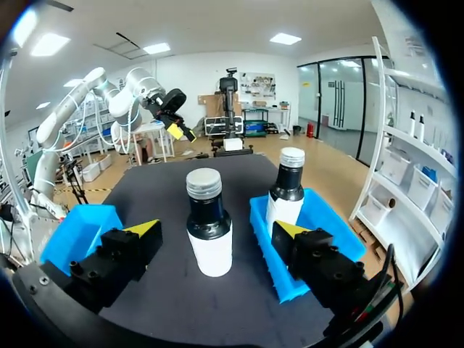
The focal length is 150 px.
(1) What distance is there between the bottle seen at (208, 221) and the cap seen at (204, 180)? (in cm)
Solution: approximately 5.2 cm
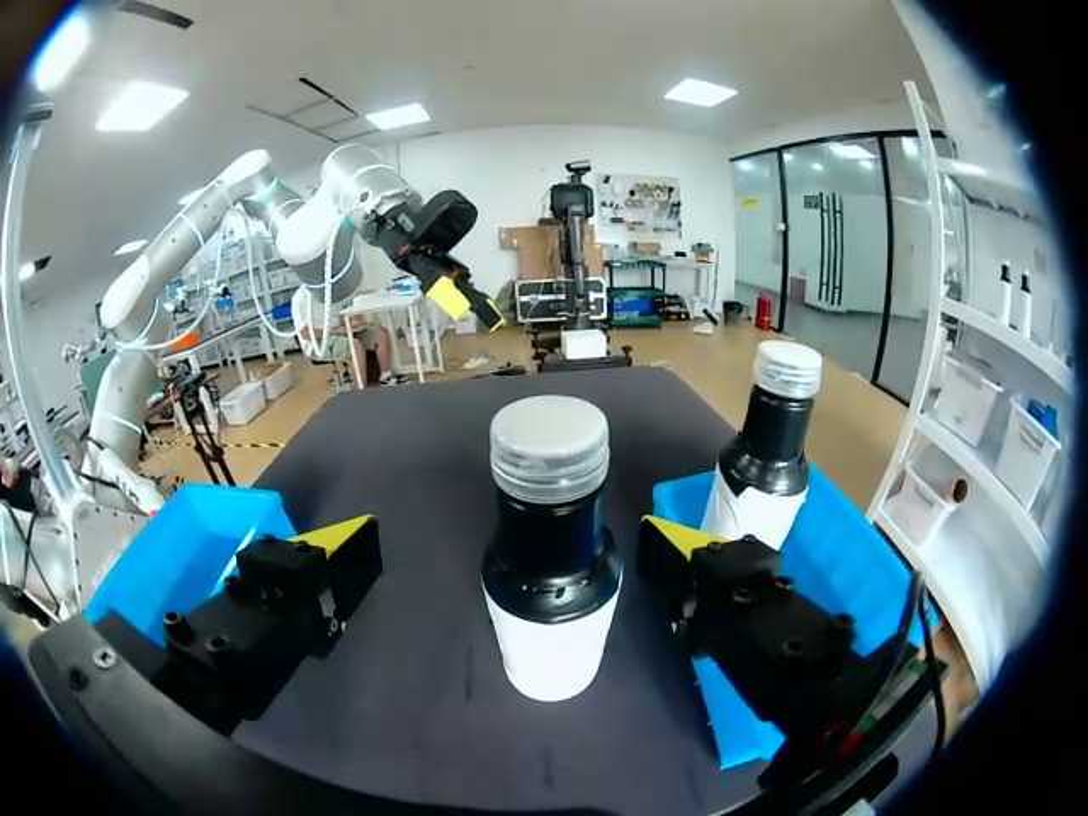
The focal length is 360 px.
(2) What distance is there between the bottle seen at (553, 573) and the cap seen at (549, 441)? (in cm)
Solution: approximately 5.4 cm
